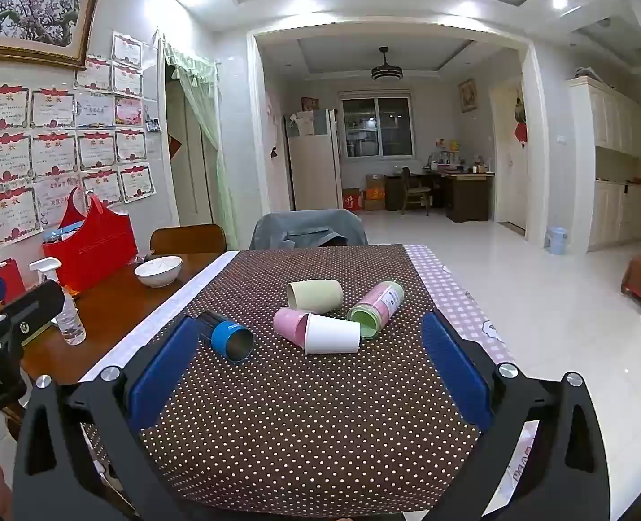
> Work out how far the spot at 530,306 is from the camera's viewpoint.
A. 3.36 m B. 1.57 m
B
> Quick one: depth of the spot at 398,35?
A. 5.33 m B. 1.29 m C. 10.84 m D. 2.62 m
D
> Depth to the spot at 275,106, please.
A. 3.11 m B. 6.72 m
A
